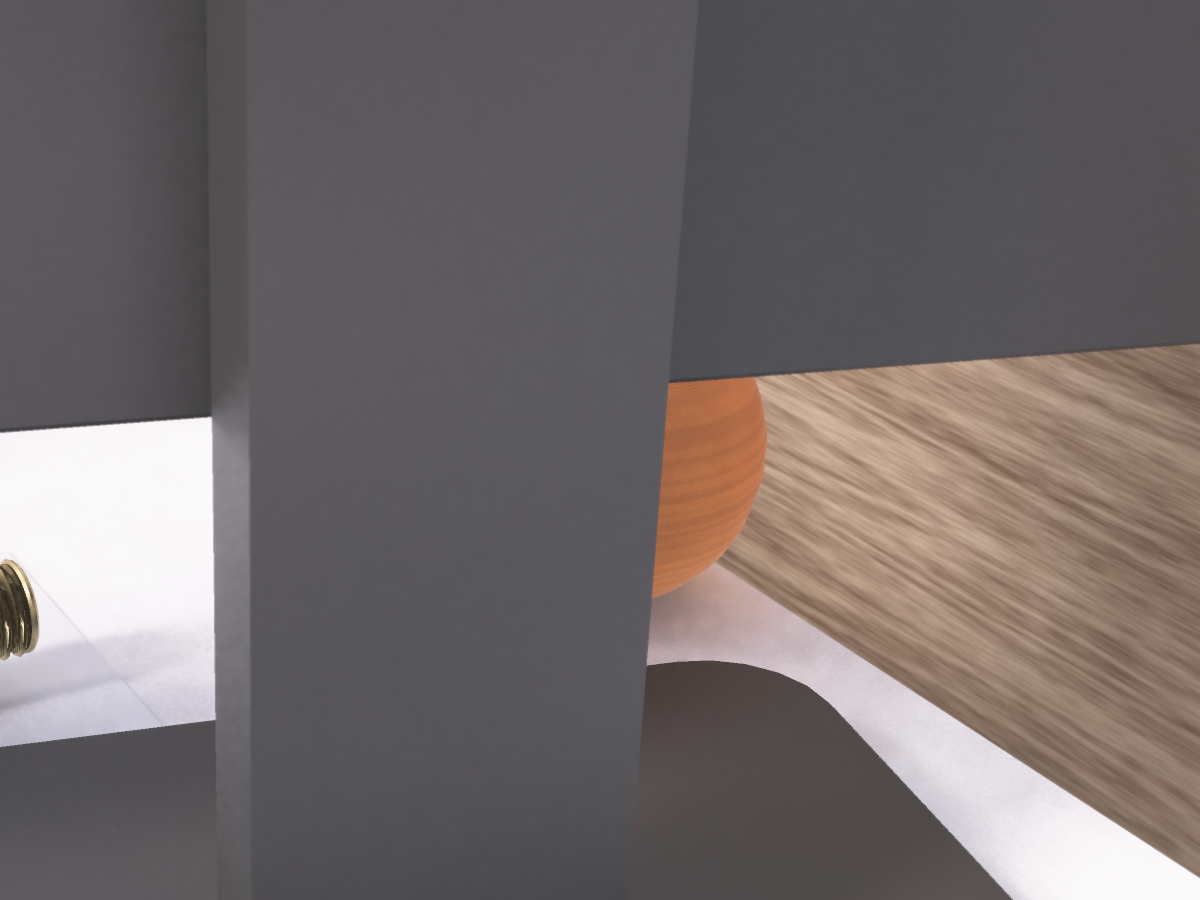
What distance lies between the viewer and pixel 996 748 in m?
0.419

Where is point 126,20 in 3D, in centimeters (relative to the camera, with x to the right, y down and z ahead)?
(-5.8, -5.3, 24.9)

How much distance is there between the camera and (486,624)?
26.9cm

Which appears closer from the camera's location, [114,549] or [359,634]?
[359,634]

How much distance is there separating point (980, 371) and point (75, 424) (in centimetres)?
53.2

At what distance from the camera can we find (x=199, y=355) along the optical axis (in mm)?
268

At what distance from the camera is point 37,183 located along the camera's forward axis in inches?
9.94

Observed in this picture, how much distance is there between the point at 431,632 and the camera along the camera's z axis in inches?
10.47

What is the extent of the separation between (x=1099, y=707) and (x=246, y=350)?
546 millimetres

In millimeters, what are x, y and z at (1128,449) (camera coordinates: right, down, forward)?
(182, 0, 700)

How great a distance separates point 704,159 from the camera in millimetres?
284

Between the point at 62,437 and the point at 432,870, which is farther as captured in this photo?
the point at 62,437

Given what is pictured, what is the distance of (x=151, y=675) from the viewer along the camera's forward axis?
0.425 meters

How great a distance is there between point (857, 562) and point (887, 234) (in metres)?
0.544

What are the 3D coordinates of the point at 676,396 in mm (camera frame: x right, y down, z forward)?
(16, -11, 431)

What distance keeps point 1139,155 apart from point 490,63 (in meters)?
0.118

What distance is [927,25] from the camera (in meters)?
0.288

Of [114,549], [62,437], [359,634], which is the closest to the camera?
[359,634]

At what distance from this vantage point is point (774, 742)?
394mm

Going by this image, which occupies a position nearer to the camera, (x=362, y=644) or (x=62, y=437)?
(x=362, y=644)

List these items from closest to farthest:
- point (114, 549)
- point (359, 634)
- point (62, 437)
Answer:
point (359, 634) → point (114, 549) → point (62, 437)

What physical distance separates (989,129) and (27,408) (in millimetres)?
142
